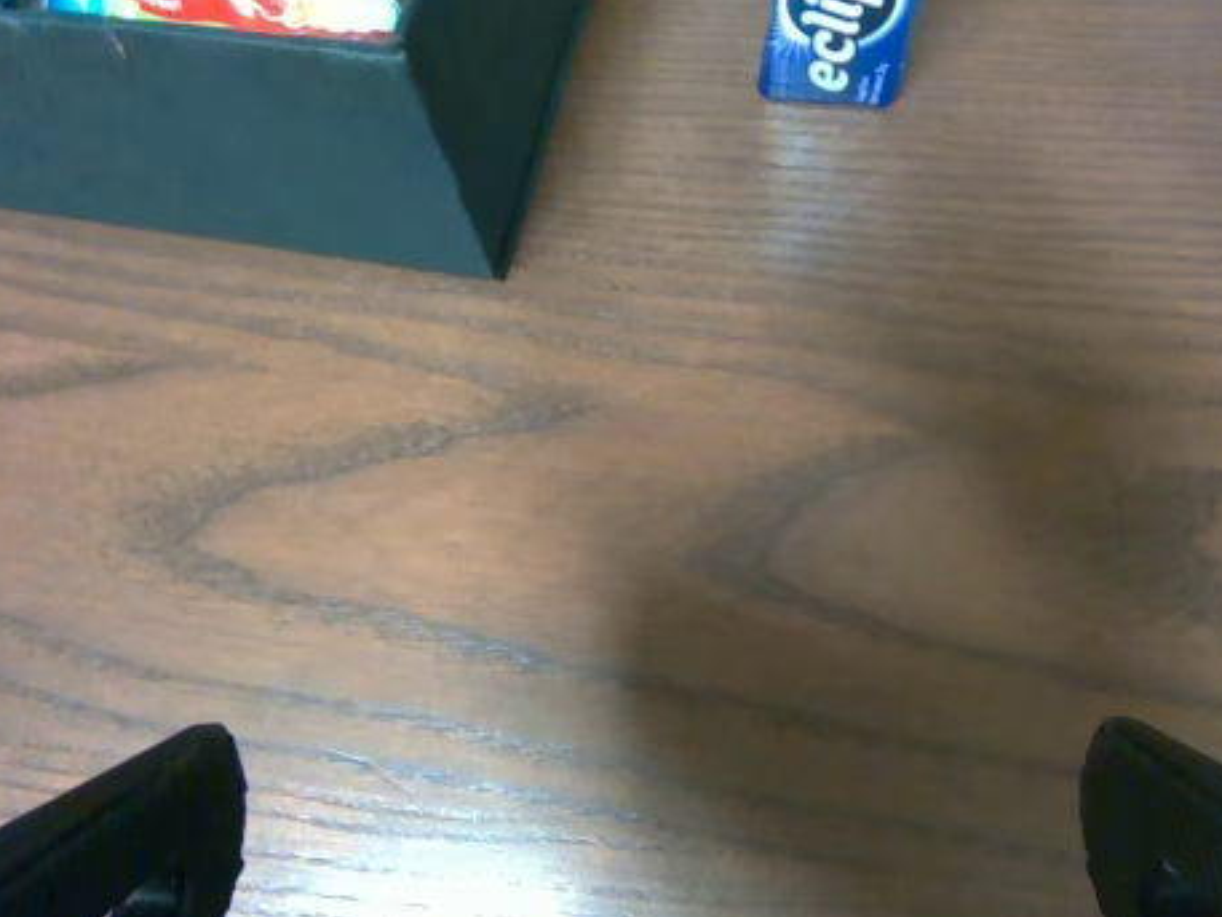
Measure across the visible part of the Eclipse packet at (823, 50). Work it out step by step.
True span ≈ 3.6 cm
Edge pixels: (766, 50), (905, 50)
Span in the image = 905 − 766 = 139 px
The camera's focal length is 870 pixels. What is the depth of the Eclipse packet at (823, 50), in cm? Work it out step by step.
Distance from the camera = focal length × true span ÷ span in the image = 870 × 3.6 ÷ 139 = 22.5 cm
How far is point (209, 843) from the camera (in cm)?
9.1
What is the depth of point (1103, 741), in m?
0.09
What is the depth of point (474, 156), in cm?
20.0
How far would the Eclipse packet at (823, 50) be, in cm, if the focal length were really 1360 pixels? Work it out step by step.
Distance from the camera = focal length × true span ÷ span in the image = 1360 × 3.6 ÷ 139 = 35.2 cm
